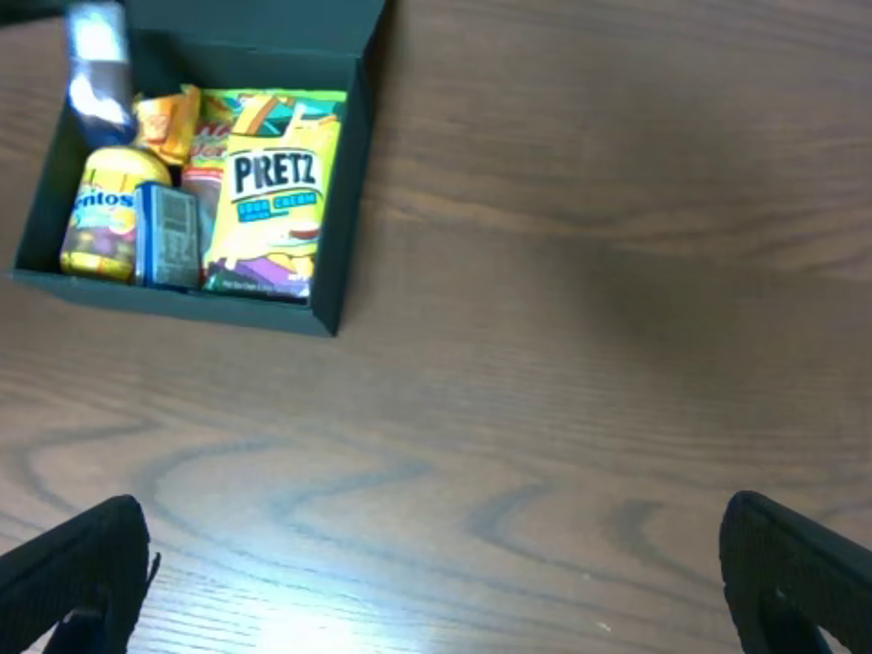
- the box at column 215, row 44 forward offset from the fingertips along the approach axis: 14.7 inches
- shift to point the fingers at the box at column 215, row 44: left 5.8 inches, then up 3.1 inches
